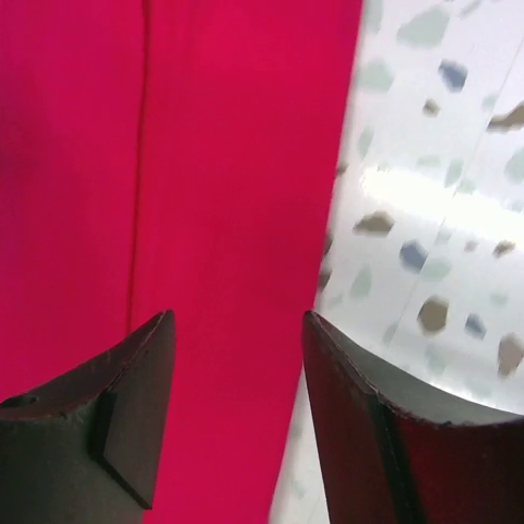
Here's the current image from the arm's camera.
Query: With 30 cm more along my pointing direction, would I still be short of the red cloth at [248, 81]? Yes or no?
Result: no
Query: How far across, left or right, is the red cloth at [248, 81] from the jaws (centimeters)? Reply in plain English.
Result: The left/right gap between the gripper fingers and the red cloth at [248, 81] measures 0.5 cm right.
